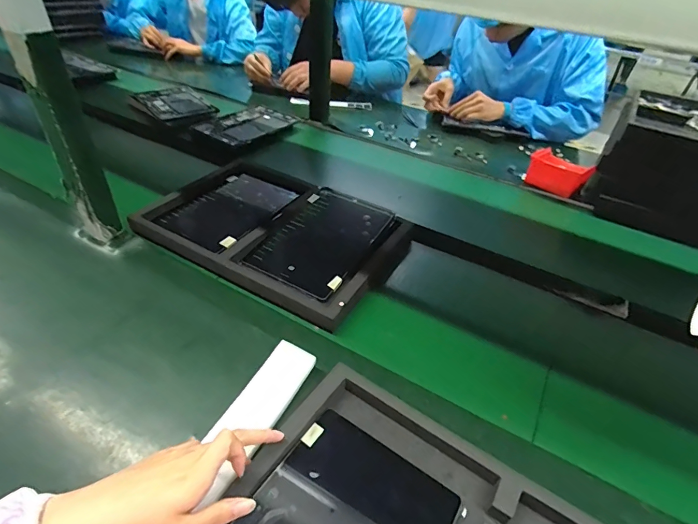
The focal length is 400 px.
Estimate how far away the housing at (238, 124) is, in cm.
110.3
